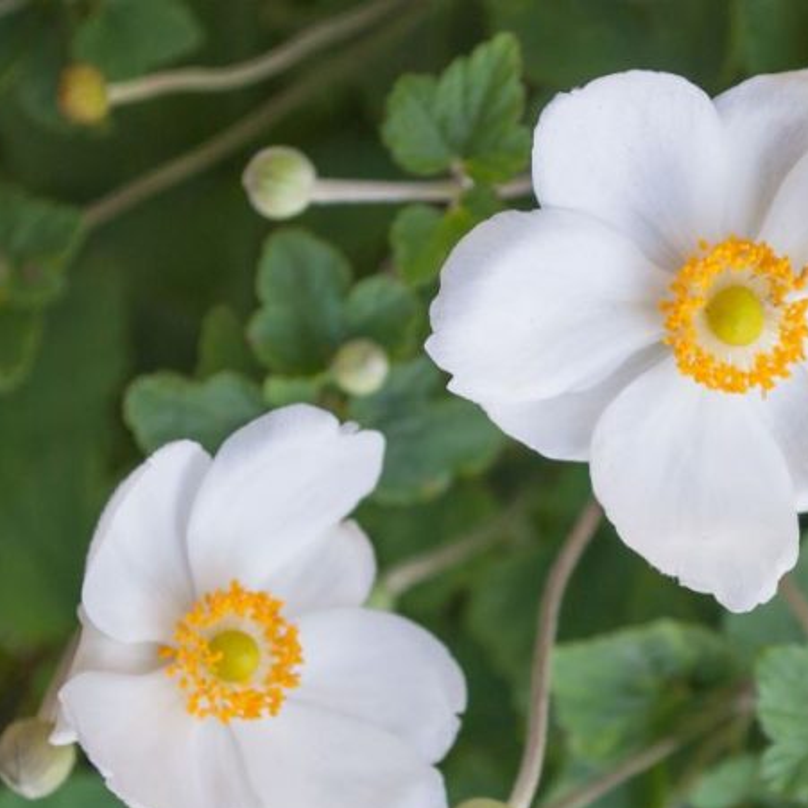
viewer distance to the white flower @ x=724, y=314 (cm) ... 29.9
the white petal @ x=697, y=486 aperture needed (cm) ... 2.1
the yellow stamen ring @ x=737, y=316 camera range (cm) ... 29.7
